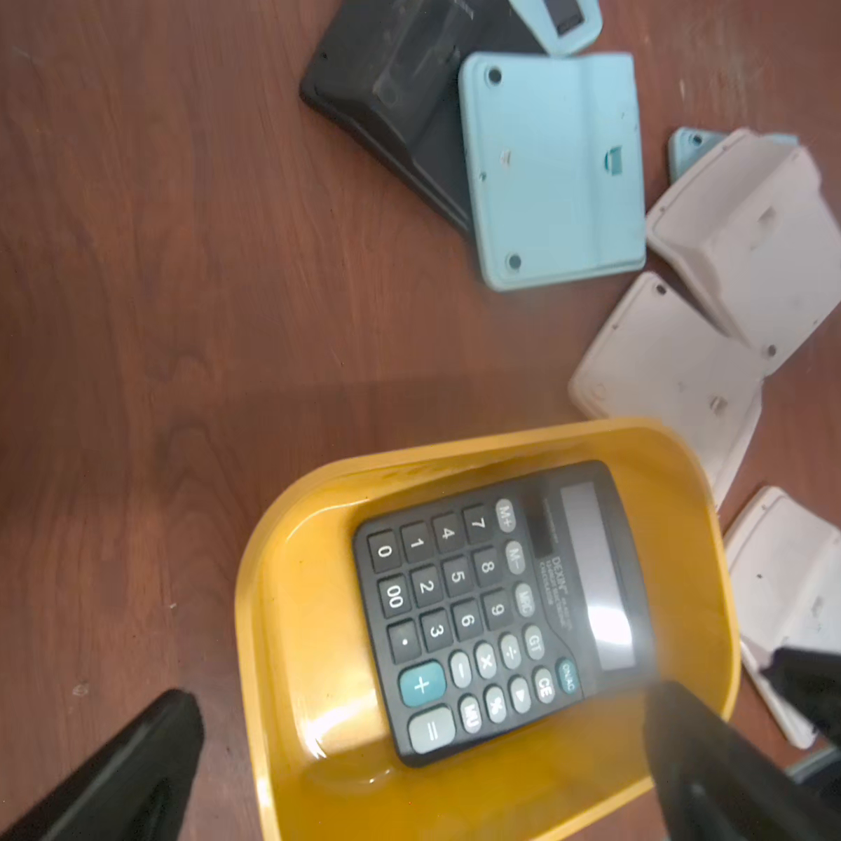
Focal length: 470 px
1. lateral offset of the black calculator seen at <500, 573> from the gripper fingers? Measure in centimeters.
Right: 3.8 centimeters
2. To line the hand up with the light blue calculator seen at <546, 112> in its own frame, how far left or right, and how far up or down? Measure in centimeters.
Right: 7.0 centimeters and up: 12.0 centimeters
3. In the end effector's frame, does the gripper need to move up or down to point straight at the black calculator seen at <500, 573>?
Down
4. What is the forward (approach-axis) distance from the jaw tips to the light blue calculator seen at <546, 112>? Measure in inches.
~10.2 inches
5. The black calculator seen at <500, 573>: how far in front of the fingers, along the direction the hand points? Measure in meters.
~0.126 meters
